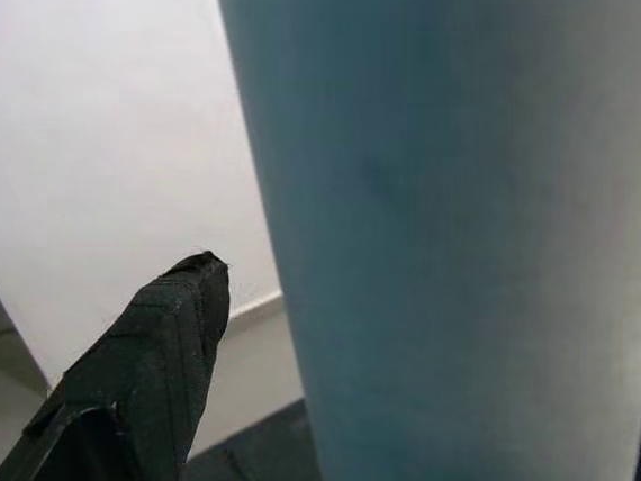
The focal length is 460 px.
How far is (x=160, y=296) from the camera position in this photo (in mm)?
81

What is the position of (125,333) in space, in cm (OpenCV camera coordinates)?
(-3.0, 1.4, 7.2)

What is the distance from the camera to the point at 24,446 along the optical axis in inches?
2.34

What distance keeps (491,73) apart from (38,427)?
0.240ft

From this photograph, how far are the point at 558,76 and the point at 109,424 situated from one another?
0.072m

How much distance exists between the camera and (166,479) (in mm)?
70

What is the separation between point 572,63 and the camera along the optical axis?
0.050 meters

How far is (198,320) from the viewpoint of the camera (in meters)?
0.087

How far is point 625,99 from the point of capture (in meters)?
0.051

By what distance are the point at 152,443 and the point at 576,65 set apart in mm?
76

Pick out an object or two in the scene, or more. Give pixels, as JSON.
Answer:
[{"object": "leg", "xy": [459, 229]}]

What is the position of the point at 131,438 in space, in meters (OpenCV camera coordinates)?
(-0.026, 0.027, 0.064)

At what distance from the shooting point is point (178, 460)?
0.246 feet

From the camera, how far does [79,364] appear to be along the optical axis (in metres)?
0.068
